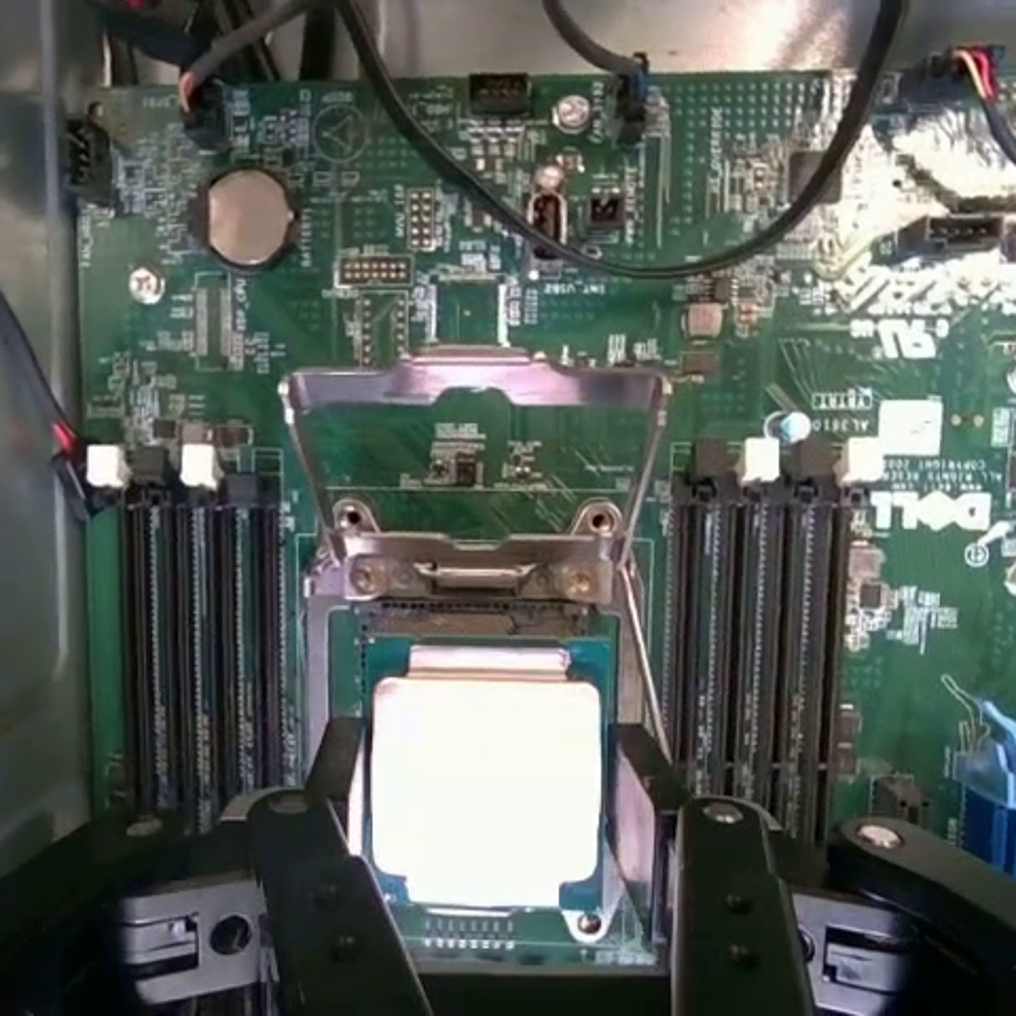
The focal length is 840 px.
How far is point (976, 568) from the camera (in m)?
0.184
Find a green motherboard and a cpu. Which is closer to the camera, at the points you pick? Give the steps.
Green motherboard: at (445, 276), depth ≈ 18.6 cm
Cpu: at (487, 788), depth ≈ 14.1 cm
Depths: 14.1 < 18.6
Closer to the camera: cpu
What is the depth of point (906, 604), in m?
0.186
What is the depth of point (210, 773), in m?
0.198
